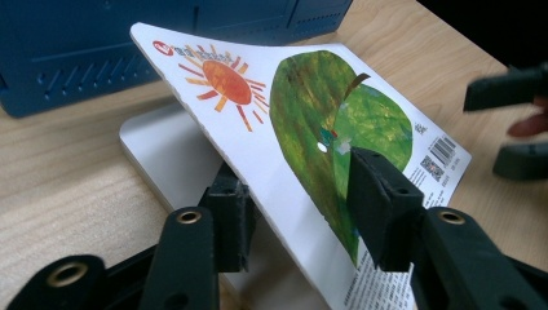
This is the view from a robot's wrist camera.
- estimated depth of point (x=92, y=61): 11.9 centimetres.
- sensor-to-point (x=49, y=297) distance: 4.7 centimetres.
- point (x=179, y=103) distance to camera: 15.1 centimetres.
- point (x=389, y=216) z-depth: 7.0 centimetres.
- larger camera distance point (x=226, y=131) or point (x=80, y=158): Point (x=80, y=158).
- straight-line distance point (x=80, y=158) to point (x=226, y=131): 7.3 centimetres.
